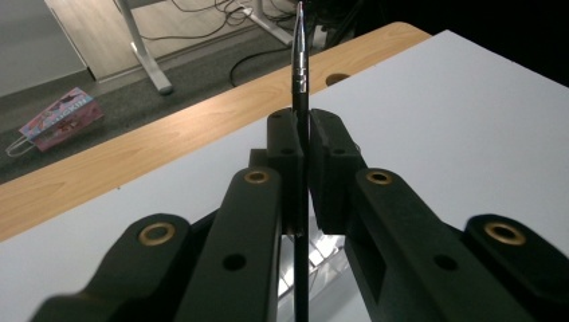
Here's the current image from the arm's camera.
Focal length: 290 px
Seen from the camera, the point at x=28, y=252 lies at a depth of 26.7 cm.
In the depth comparison of the point at x=71, y=209 and the point at x=479, y=247, the closer one is the point at x=479, y=247.
The range from the camera to the point at x=18, y=219 is 31.3 cm.
The point at x=39, y=181 is at a depth of 34.3 cm.
Relative to the camera, the point at x=40, y=242 sits at a depth of 27.3 cm.
From the viewpoint of this photo, the point at x=404, y=149 is 35.6 cm away.
